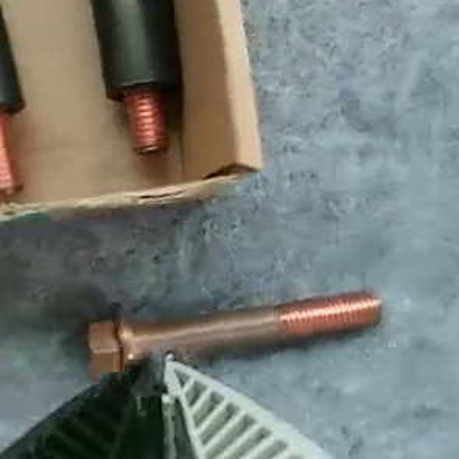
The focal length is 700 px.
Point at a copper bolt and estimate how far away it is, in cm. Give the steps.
Pixel: (122, 343)
Endpoints: (90, 350), (378, 298)
Span in the image = sqrt((378 - 90)^2 + (350 - 298)^2) = 293 px
True span: about 7.4 cm
Depth = focal length * true span / span in the image = 700 * 7.4 / 293 = 17.7 cm
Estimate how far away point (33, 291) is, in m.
0.17
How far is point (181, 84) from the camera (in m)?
0.17
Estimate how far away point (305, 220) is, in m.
0.18
